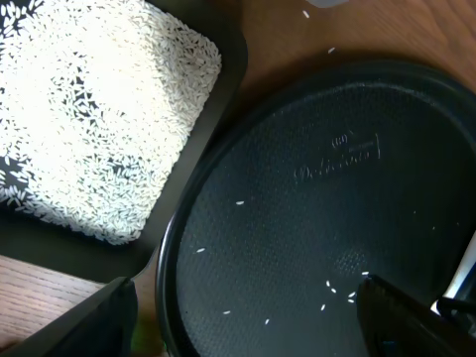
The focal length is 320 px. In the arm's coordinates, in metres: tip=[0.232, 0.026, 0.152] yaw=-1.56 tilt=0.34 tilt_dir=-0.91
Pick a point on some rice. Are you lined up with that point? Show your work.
Rice: at (81, 109)
Where the gripper would land: (191, 174)
Error right in the image ≈ -0.069 m
Error up in the image ≈ 0.047 m
Image right, in the arm's axes = (cos(yaw), sin(yaw)) = (cos(-1.56), sin(-1.56)) = (0.011, -1.000)
Image up, in the arm's axes = (-sin(yaw), cos(yaw)) = (1.000, 0.011)
Move = error right × image right + error up × image up = -0.069 × (0.011, -1.000) + 0.047 × (1.000, 0.011) = (0.046, 0.070) m
New position = tip + move = (0.232, 0.026) + (0.046, 0.070) = (0.278, 0.096) m
Length of the move = √(0.046² + 0.070²) = 0.084 m
Lined up (within 0.02 m)? 0.084 ≥ 0.02, so no
